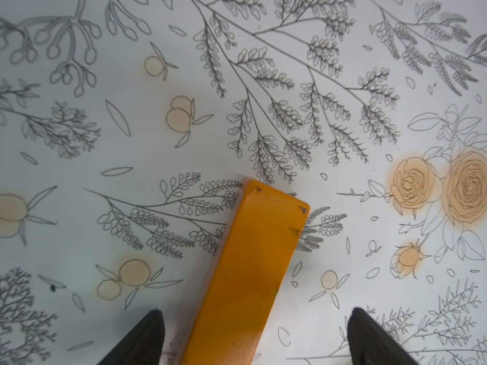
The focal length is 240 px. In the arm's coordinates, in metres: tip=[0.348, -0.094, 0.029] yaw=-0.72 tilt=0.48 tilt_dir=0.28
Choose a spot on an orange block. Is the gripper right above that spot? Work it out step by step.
Orange block: at (252, 269)
Spot straight below the gripper: (252, 319)
Error right in the picture ≈ 0.000 m
Error up in the picture ≈ 0.020 m
Picture right, in the arm's axes = (cos(yaw), sin(yaw)) = (cos(-0.72), sin(-0.72)) = (0.752, -0.659)
Picture up, in the arm's axes = (-sin(yaw), cos(yaw)) = (0.659, 0.752)
Move = error right × picture right + error up × picture up = 0.000 × (0.752, -0.659) + 0.020 × (0.659, 0.752) = (0.013, 0.015) m
New position = tip + move = (0.348, -0.094) + (0.013, 0.015) = (0.361, -0.079) m
Distance to move = √(0.013² + 0.015²) = 0.01985 m
Lined up (within 0.02 m)? 0.01985 < 0.02, so yes
